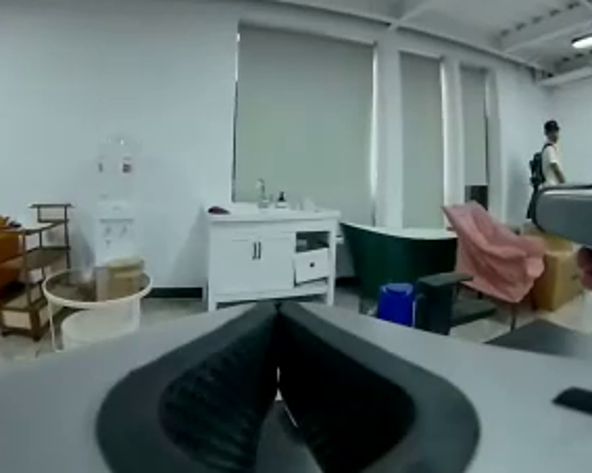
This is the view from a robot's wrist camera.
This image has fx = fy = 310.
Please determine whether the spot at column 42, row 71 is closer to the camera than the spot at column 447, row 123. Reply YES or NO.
YES.
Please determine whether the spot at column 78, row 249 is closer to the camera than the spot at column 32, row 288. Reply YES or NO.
NO.
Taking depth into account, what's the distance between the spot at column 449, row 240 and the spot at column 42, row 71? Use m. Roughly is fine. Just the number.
3.7
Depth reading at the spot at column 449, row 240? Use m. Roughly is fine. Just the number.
2.5
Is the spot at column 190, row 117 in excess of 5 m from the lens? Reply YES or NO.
NO.
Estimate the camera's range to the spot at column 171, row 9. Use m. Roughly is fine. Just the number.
2.2
